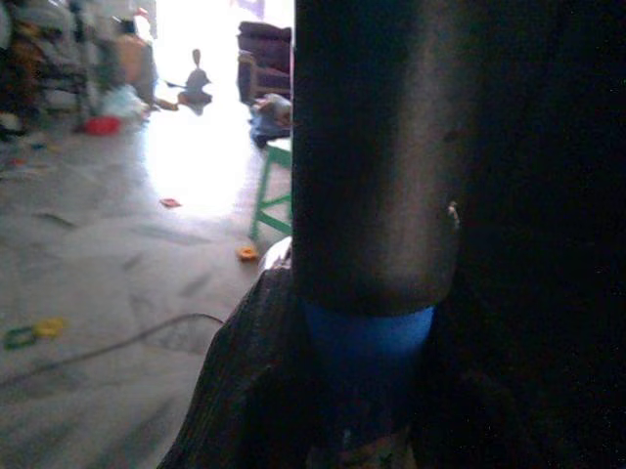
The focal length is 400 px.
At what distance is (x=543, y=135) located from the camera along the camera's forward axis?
63.1 cm

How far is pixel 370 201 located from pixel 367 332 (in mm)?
20

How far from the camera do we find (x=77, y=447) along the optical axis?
0.881 metres

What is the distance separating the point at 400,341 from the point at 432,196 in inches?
0.88

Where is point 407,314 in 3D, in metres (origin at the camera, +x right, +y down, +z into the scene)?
(0.014, 0.012, 0.058)

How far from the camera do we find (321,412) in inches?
2.55

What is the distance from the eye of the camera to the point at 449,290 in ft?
0.203

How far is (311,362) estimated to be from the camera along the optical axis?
0.061m

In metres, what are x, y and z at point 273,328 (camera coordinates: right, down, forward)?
(-0.006, 0.015, 0.062)

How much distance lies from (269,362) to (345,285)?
16 millimetres

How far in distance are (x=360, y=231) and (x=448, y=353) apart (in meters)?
0.024

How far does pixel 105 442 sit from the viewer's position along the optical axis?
89.5 cm

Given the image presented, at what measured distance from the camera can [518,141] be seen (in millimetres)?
641

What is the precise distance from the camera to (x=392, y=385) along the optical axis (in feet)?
0.206

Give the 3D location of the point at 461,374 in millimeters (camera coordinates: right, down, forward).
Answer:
(22, 21, 58)

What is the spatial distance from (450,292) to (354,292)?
0.067 feet

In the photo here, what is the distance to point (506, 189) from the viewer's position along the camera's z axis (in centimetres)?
67.7
